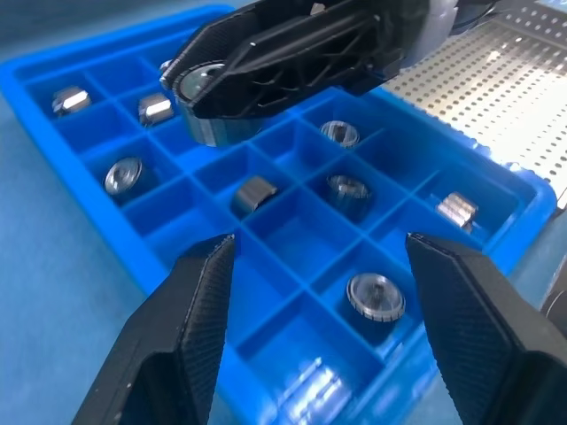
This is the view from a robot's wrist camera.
Query: Depth estimate for the surface at (400, 122), please. (in millimetres) Digits only.
Result: 268
Query: How far does the camera sit from the surface at (351, 260) in millimetres? Digits only.
Result: 213
Query: Compare the depth of the surface at (21, 404) and the surface at (545, 19). Which is farther?
Result: surface at (545, 19)
Query: What distance is there between the surface at (209, 292) and the surface at (365, 45) in millimetres? Digits only.
Result: 108
Query: The surface at (143, 340) — depth in millimetres? Digits only.
Result: 62
Query: In this picture, how far from the camera is the surface at (365, 45) in millimetres? Digits only.
Result: 129
Query: Find the real distance, not the image one, between the surface at (21, 404) and the surface at (143, 340). (in millimetres) Digits only.
Result: 182
